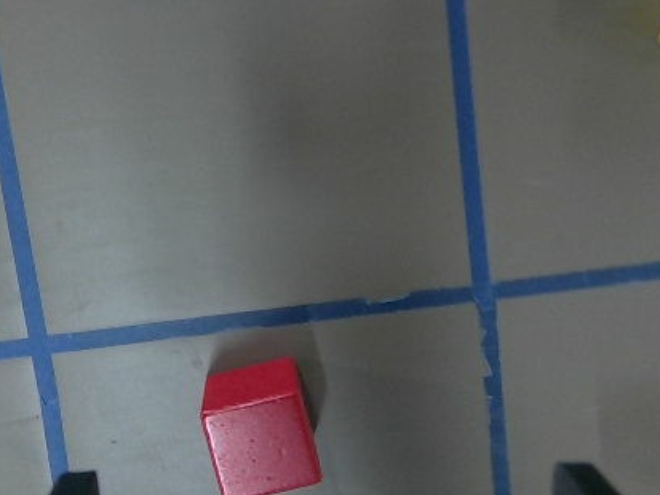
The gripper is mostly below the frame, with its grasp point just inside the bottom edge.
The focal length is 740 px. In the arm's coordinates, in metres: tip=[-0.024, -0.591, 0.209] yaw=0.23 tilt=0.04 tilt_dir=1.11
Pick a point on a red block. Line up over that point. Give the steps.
Red block: pixel (256, 427)
Going straight down, the gripper lands at: (278, 289)
Offset right in the image ≈ -0.013 m
Offset up in the image ≈ -0.057 m
Image right, in the arm's axes = (cos(yaw), sin(yaw)) = (cos(0.23), sin(0.23)) = (0.974, 0.228)
Image up, in the arm's axes = (-sin(yaw), cos(yaw)) = (-0.228, 0.974)
Move = offset right * image right + offset up * image up = -0.013 * (0.974, 0.228) + (-0.057) * (-0.228, 0.974) = (0.000, -0.058) m
Target = tip + move = (-0.024, -0.591) + (0.000, -0.058) = (-0.024, -0.649) m
Distance to move = sqrt(0.000^2 + (-0.058)^2) = 0.058 m
Lined up already (within 0.02 m)? 0.058 >= 0.02, so no
